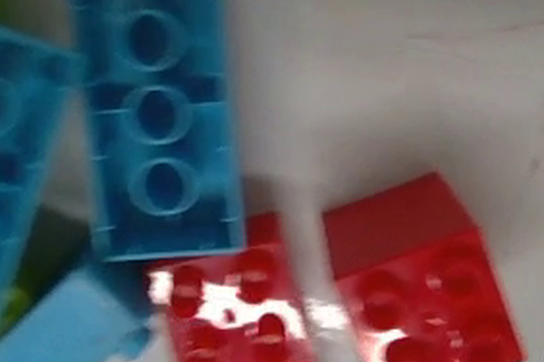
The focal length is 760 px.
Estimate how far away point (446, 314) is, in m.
0.152
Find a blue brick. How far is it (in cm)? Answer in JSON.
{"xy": [89, 322], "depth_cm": 16.2}
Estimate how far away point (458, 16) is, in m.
0.177
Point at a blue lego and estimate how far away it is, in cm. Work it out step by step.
Position in the image: (149, 33)
Edges: (88, 118), (228, 104)
Apparent size = sqrt((228 - 88)^2 + (118 - 104)^2) = 141 px
Real size: about 3.0 cm
Depth = focal length * real size / apparent size = 760 * 3.0 / 141 = 16.2 cm
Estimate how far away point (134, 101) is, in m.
0.160
